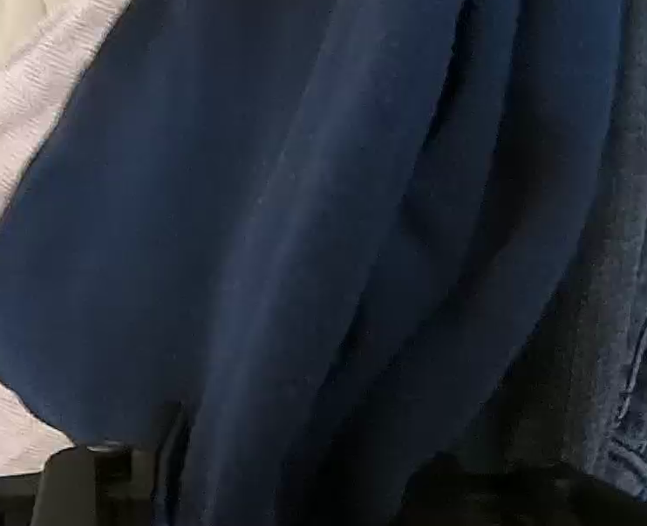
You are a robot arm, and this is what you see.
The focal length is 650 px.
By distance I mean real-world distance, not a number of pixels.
The distance of the spot at <149, 474> from the spot at <72, 515> is about 0.022 m.
From the viewpoint of this photo, the spot at <530, 503> is 0.081 m away.
The z-distance from the camera to the spot at <72, 515> is 0.076 m.
The z-distance from the camera to the spot at <149, 474> is 0.097 m.
